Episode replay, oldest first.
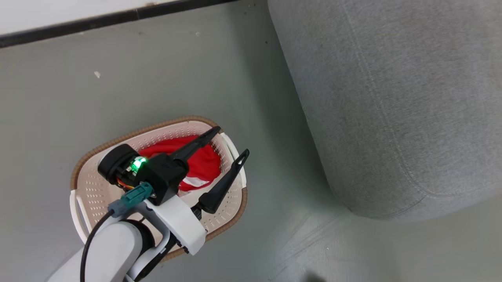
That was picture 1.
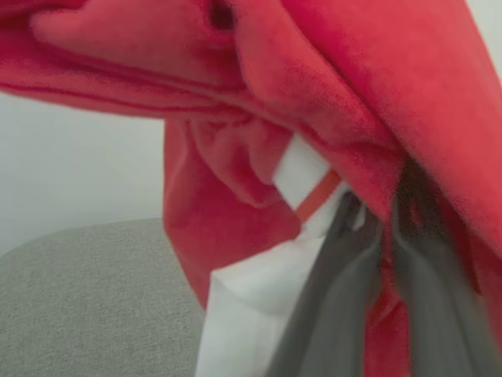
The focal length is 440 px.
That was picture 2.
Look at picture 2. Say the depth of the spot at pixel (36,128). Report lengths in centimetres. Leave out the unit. 46.8
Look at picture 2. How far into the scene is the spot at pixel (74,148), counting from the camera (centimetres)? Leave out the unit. 48.7
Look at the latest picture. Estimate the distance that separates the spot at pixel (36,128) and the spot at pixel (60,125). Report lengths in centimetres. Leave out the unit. 2.0
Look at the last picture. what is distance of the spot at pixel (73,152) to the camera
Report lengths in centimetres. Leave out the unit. 49.0
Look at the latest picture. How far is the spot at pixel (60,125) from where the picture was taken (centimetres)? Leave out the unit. 46.9
